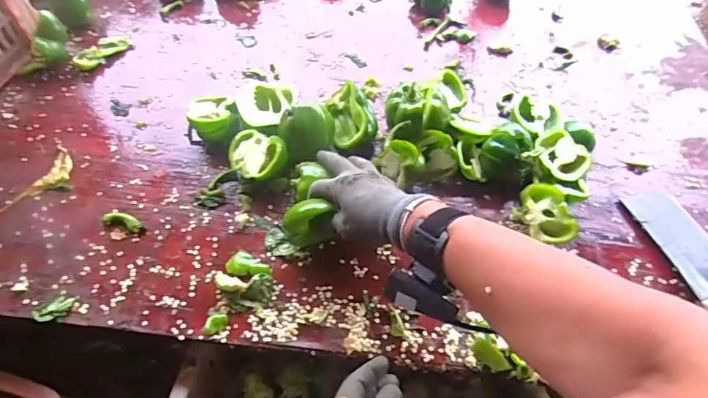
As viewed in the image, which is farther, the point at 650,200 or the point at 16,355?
the point at 16,355

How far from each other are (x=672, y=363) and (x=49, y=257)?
1.816ft

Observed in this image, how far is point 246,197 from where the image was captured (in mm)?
522

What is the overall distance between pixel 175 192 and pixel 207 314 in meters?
0.16

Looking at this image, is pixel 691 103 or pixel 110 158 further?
pixel 691 103

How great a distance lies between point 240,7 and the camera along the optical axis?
741 millimetres

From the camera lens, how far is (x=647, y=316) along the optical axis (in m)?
0.23

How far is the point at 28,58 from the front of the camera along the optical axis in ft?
2.06

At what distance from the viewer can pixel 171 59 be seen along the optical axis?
2.144ft

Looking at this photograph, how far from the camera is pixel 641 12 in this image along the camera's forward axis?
79.1cm

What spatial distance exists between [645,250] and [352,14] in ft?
1.85

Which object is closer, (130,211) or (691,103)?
(130,211)

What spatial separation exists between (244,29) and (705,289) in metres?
0.72

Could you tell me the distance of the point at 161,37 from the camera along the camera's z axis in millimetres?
682

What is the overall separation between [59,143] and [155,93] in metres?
0.14

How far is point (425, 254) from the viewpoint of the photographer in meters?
0.36

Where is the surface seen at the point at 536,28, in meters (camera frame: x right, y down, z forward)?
(0.312, -0.292, 0.739)

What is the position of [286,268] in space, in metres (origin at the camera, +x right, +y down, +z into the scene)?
(-0.075, 0.077, 0.479)

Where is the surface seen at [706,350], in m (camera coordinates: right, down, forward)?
(0.169, 0.072, 0.207)

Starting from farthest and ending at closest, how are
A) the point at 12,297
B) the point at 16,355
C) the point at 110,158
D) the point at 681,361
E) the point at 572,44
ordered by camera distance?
the point at 572,44 → the point at 16,355 → the point at 110,158 → the point at 12,297 → the point at 681,361

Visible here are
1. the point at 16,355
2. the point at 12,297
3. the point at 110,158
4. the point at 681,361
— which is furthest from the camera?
the point at 16,355

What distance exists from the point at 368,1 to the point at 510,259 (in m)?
0.62

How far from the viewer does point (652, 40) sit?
0.74 meters
